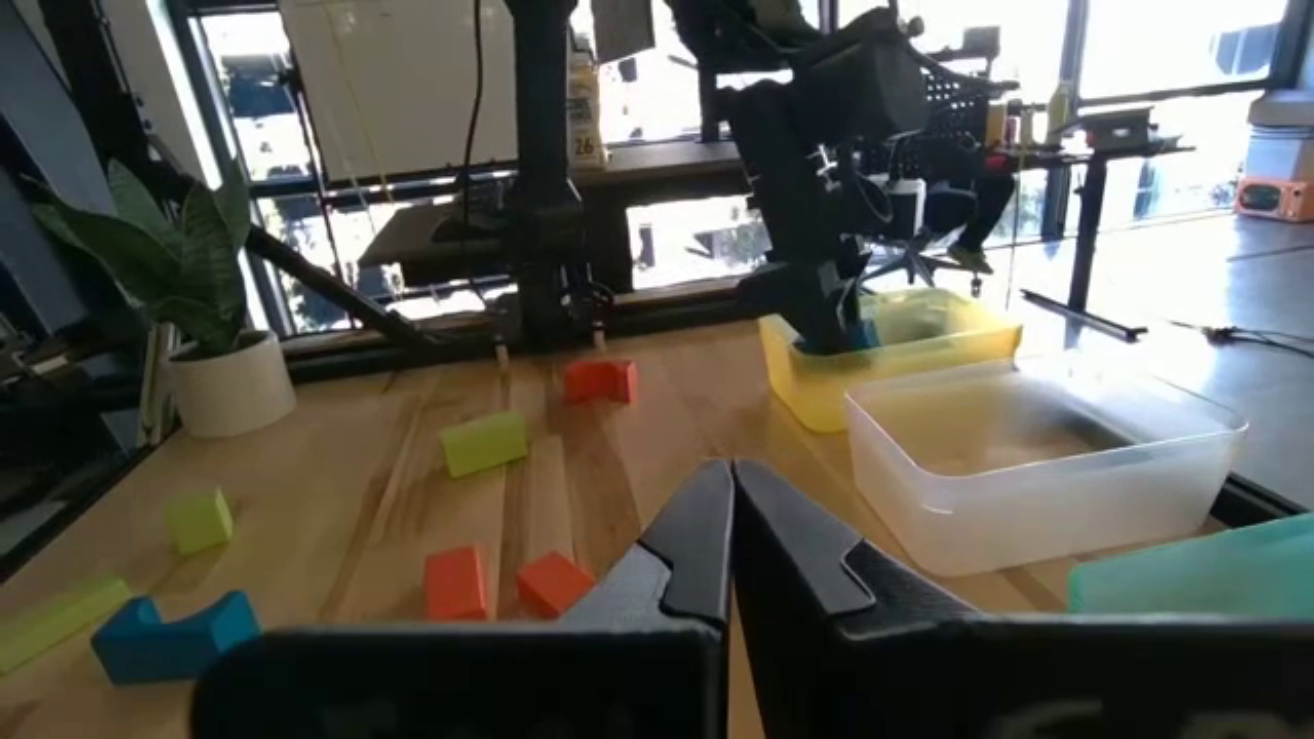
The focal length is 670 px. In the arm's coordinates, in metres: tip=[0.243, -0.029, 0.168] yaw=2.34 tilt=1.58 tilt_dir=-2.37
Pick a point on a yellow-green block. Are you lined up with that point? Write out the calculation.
Yellow-green block: at (485, 442)
Spot straight below the gripper: below the image
Gap right in the image ≈ -0.165 m
Gap up in the image ≈ 0.360 m
Image right, in the arm's axes = (cos(yaw), sin(yaw)) = (cos(2.34), sin(2.34)) = (-0.696, 0.718)
Image up, in the arm's axes = (-sin(yaw), cos(yaw)) = (-0.718, -0.696)
Move = gap right × image right + gap up × image up = -0.165 × (-0.696, 0.718) + 0.360 × (-0.718, -0.696) = (-0.144, -0.369) m
Target = tip + move = (0.243, -0.029) + (-0.144, -0.369) = (0.099, -0.398) m
Length of the move = √((-0.144)² + (-0.369)²) = 0.396 m
Lined up (within 0.02 m)? 0.396 ≥ 0.02, so no
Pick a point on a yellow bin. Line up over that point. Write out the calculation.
Yellow bin: at (955, 337)
Spot straight below the gripper: below the image
Gap right in the image ≈ 0.197 m
Gap up in the image ≈ 0.386 m
Image right, in the arm's axes = (cos(yaw), sin(yaw)) = (cos(2.34), sin(2.34)) = (-0.696, 0.718)
Image up, in the arm's axes = (-sin(yaw), cos(yaw)) = (-0.718, -0.696)
Move = gap right × image right + gap up × image up = 0.197 × (-0.696, 0.718) + 0.386 × (-0.718, -0.696) = (-0.414, -0.127) m
Target = tip + move = (0.243, -0.029) + (-0.414, -0.127) = (-0.171, -0.156) m
Length of the move = √((-0.414)² + (-0.127)²) = 0.433 m
Lined up before moving (within 0.02 m)? 0.433 ≥ 0.02, so no
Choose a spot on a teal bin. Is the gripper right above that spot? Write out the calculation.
Teal bin: at (1239, 573)
Spot straight below the gripper: below the image
Gap right in the image ≈ 0.214 m
Gap up in the image ≈ 0.131 m
Image right, in the arm's axes = (cos(yaw), sin(yaw)) = (cos(2.34), sin(2.34)) = (-0.696, 0.718)
Image up, in the arm's axes = (-sin(yaw), cos(yaw)) = (-0.718, -0.696)
Move = gap right × image right + gap up × image up = 0.214 × (-0.696, 0.718) + 0.131 × (-0.718, -0.696) = (-0.243, 0.062) m
Target = tip + move = (0.243, -0.029) + (-0.243, 0.062) = (0.000, 0.033) m
Length of the move = √((-0.243)² + 0.062²) = 0.251 m
Lined up (within 0.02 m)? 0.251 ≥ 0.02, so no
